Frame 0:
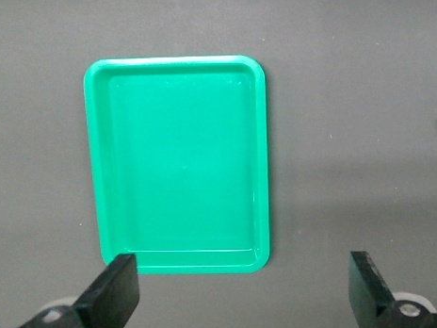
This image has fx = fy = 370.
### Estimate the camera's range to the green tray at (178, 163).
About 22.4in.

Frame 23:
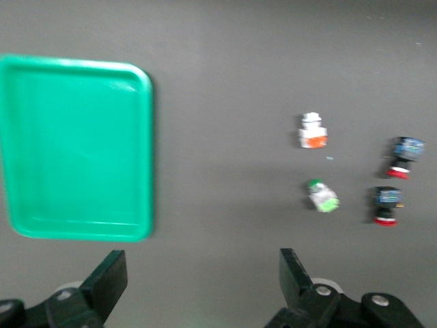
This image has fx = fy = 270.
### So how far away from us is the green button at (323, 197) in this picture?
About 20.0in.

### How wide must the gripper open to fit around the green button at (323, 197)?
About 1.7in.

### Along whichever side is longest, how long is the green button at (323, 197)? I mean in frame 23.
About 2.9in.

